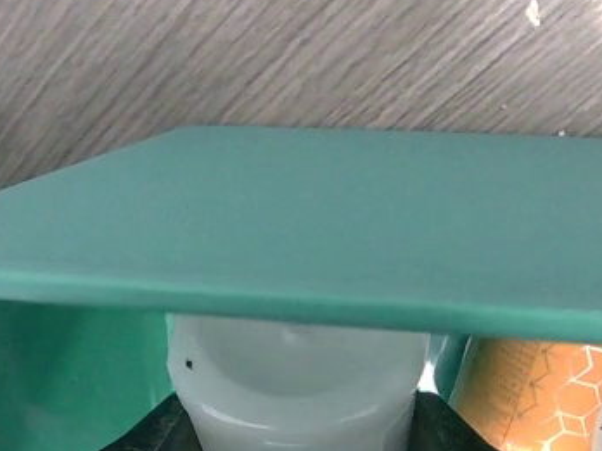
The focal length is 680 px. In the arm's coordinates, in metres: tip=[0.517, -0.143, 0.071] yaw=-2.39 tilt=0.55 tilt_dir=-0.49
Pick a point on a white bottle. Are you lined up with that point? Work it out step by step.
White bottle: pixel (300, 410)
Spot straight below the gripper: (303, 399)
Offset right in the image ~ 0.007 m
Offset up in the image ~ 0.018 m
Image right, in the arm's axes = (cos(yaw), sin(yaw)) = (cos(-2.39), sin(-2.39)) = (-0.731, -0.683)
Image up, in the arm's axes = (-sin(yaw), cos(yaw)) = (0.683, -0.731)
Move = offset right * image right + offset up * image up = 0.007 * (-0.731, -0.683) + 0.018 * (0.683, -0.731) = (0.007, -0.018) m
Goal = tip + move = (0.517, -0.143) + (0.007, -0.018) = (0.524, -0.161) m
Length of the move = sqrt(0.007**2 + (-0.018)**2) = 0.019 m
Lined up (within 0.02 m)? 0.019 < 0.02, so yes
